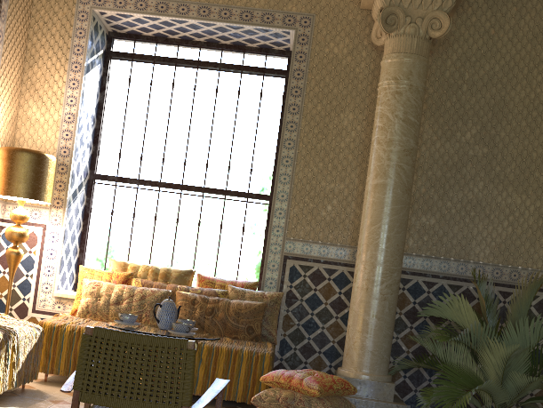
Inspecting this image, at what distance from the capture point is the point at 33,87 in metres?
10.9

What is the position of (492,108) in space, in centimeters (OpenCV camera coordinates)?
(291, -124, 1073)

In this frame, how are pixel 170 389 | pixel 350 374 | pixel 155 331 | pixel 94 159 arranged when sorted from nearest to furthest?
pixel 170 389 → pixel 155 331 → pixel 350 374 → pixel 94 159

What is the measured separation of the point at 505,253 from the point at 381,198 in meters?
2.04

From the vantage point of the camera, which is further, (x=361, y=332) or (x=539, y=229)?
(x=539, y=229)

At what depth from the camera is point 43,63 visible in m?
11.0

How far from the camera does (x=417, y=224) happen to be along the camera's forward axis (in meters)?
10.6

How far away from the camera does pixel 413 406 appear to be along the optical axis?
10.4 metres

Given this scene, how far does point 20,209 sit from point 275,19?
424 cm

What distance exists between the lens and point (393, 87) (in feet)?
32.4

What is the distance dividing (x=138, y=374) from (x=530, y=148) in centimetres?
789

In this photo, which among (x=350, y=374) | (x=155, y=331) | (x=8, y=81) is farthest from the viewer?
(x=8, y=81)

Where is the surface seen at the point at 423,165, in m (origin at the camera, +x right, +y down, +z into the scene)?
(2.01, -0.50, 10.68)

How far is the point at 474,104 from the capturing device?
10745 mm

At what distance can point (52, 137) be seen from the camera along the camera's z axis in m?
10.8

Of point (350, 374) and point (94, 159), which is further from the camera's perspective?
point (94, 159)

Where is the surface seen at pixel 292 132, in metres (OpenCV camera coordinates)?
(0.28, -0.96, 10.76)

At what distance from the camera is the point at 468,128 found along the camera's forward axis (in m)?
10.7

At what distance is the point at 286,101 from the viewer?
10803 mm

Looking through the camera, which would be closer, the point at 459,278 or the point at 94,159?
the point at 459,278

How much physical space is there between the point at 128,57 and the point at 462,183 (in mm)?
5207

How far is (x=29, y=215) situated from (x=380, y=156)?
4.82 m

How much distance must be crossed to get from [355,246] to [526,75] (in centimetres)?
318
